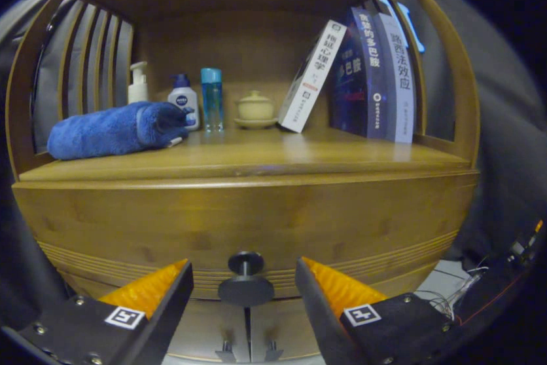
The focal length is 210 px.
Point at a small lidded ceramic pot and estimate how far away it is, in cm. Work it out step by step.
Location: (255, 109)
Edges: (236, 110), (274, 110)
Span in pixels = 274 - 236 = 38 px
Physical span ≈ 6.9 cm
Depth = focal length * physical span / span in pixels = 210 * 6.9 / 38 = 38.1 cm
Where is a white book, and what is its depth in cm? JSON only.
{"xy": [313, 76], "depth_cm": 28.3}
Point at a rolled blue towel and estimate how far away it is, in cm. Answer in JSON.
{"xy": [114, 130], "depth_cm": 18.5}
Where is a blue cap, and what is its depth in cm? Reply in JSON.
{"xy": [181, 80], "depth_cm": 37.0}
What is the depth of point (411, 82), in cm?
20.8
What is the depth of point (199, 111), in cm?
43.4
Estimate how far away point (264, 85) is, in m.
0.441
